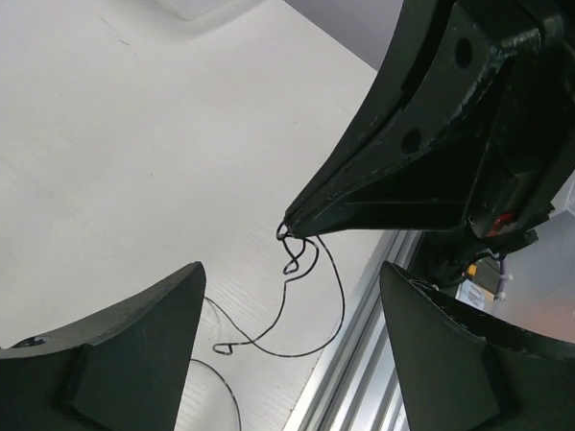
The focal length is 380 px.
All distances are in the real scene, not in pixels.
**Question:** Between the spot at pixel (x=169, y=265) and the spot at pixel (x=562, y=114), what's the distance?
**Answer:** 0.341 m.

**Question:** How far is the spot at pixel (x=169, y=265) from me, looking through this camera?
**Answer:** 0.375 m.

**Question:** does the spot at pixel (x=562, y=114) sit further than 0.056 m away from the lens
Return a boolean.
**Answer:** True

**Question:** Compared with the spot at pixel (x=357, y=73), is the spot at pixel (x=384, y=257) closer to the camera? Return a boolean.
**Answer:** True

